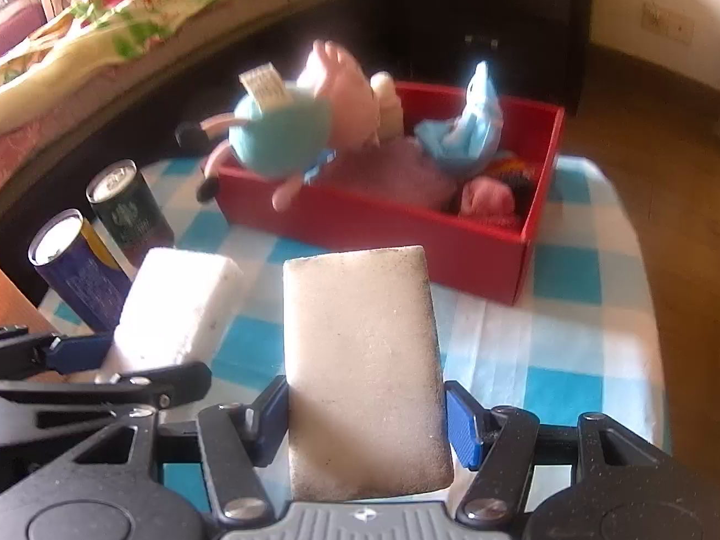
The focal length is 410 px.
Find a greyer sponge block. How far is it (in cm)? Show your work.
Location: (362, 358)
Edges: (288, 382), (440, 367)
Span in pixels = sqrt((440 - 288)^2 + (382 - 367)^2) = 153 px
True span: about 5.0 cm
Distance = focal length * true span / span in pixels = 410 * 5.0 / 153 = 13.4 cm
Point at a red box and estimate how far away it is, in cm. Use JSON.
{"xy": [469, 256], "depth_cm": 26.1}
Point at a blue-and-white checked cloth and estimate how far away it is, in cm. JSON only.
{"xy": [576, 346], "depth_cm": 25.6}
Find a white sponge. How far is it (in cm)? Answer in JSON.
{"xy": [183, 299], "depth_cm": 18.4}
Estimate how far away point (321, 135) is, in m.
0.28
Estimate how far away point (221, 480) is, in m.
0.06
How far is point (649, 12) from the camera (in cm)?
77.8
